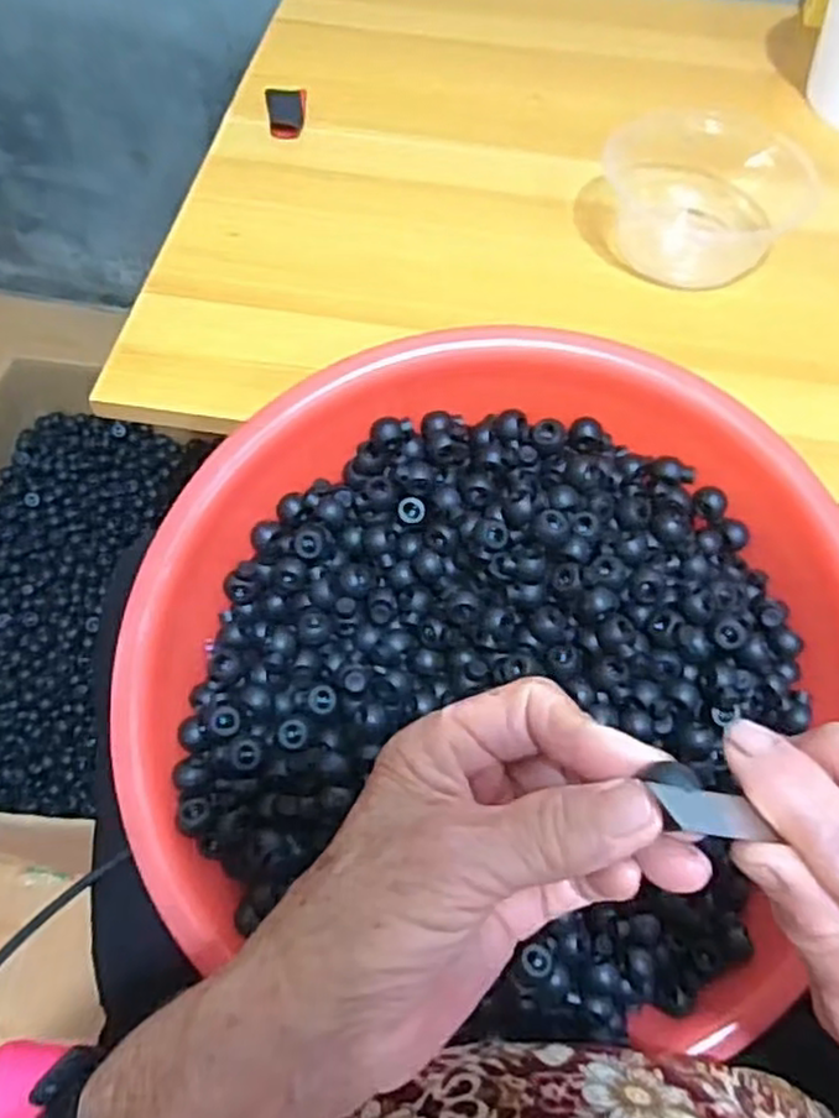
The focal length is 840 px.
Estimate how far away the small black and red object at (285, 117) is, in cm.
65.0
